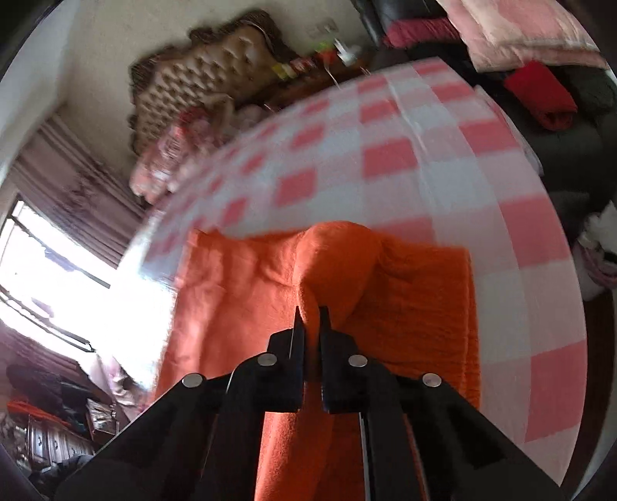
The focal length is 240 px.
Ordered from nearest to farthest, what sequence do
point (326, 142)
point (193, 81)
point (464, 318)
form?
point (464, 318) → point (326, 142) → point (193, 81)

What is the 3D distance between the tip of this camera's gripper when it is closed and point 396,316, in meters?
0.051

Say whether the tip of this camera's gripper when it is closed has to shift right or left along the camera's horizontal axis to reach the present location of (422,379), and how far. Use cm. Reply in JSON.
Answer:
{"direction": "right", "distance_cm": 3.6}

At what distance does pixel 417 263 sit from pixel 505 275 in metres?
0.062

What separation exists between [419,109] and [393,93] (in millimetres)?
75

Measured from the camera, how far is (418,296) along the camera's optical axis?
132 mm

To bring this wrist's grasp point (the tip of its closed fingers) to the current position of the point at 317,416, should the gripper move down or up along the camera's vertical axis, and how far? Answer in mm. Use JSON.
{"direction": "down", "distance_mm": 35}

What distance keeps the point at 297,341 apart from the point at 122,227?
307.8 cm

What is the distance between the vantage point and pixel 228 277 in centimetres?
23.0

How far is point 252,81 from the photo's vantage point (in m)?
1.202

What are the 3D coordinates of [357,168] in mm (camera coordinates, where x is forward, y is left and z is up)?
(233, -49, 91)

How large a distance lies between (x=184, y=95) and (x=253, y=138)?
157.1cm

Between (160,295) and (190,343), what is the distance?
200mm

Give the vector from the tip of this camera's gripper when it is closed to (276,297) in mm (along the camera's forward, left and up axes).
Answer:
(62, 29, 4)

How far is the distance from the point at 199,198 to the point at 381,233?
428 millimetres

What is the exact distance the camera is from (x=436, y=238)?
0.502ft

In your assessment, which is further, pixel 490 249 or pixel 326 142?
pixel 326 142

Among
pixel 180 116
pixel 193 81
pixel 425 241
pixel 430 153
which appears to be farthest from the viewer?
pixel 193 81

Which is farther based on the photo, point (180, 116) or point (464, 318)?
point (180, 116)

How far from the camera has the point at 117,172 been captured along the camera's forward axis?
2.118m

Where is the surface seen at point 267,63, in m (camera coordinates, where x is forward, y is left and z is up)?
(1.077, 0.262, 1.171)

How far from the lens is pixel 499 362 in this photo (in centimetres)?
9.4

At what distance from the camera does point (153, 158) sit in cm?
131.9

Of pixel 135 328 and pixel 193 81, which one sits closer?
pixel 135 328

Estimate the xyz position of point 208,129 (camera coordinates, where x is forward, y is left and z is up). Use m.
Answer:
(1.184, 0.609, 0.760)

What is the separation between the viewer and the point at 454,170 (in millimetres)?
168

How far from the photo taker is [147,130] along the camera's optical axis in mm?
1675
